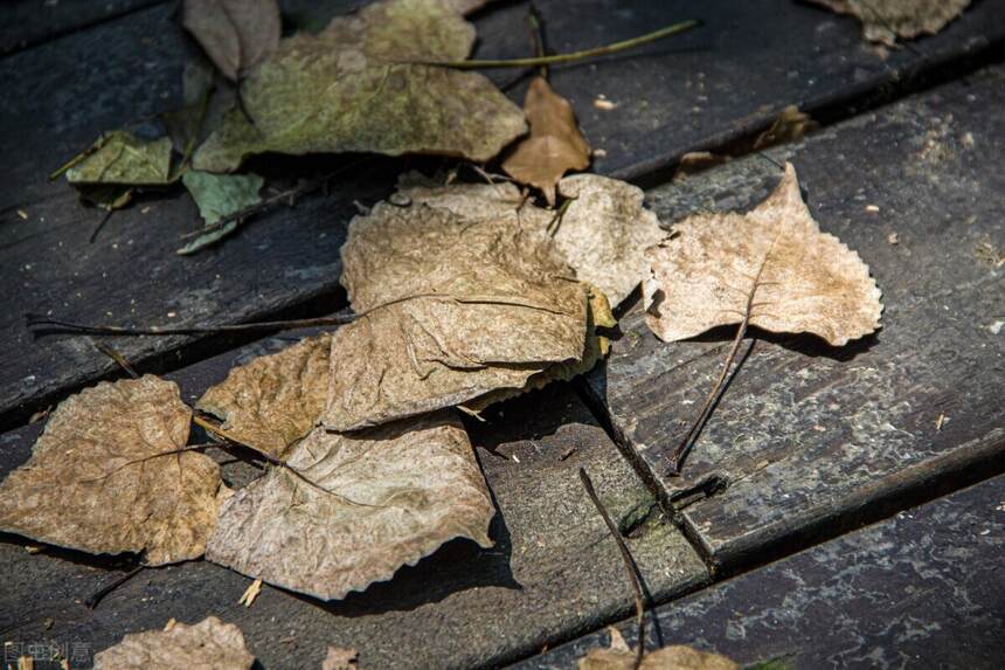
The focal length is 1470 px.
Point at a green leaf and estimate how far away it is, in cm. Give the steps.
Position in the image: (124, 161)
Edge pixels: (67, 171), (170, 157)
Apparent span = √((170 - 67)² + (171 - 157)²) = 104 px
Real span ≈ 3.1 cm
Distance = focal length × real span / apparent span = 1470 × 3.1 / 104 = 43.8 cm
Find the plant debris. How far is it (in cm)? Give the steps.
Position in the image: (357, 506)
Edge pixels: (207, 555), (478, 469)
Apparent span = √((478 - 207)² + (555 - 469)²) = 284 px
Real span ≈ 6.8 cm
Distance = focal length × real span / apparent span = 1470 × 6.8 / 284 = 35.2 cm
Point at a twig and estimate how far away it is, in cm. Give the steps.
Position in the image: (572, 54)
Edge pixels: (422, 63), (700, 23)
Apparent span = √((700 - 422)² + (63 - 23)²) = 281 px
Real span ≈ 9.0 cm
Distance = focal length × real span / apparent span = 1470 × 9.0 / 281 = 47.1 cm
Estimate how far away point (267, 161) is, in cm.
44.3
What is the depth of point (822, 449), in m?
0.36
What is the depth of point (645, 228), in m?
0.41
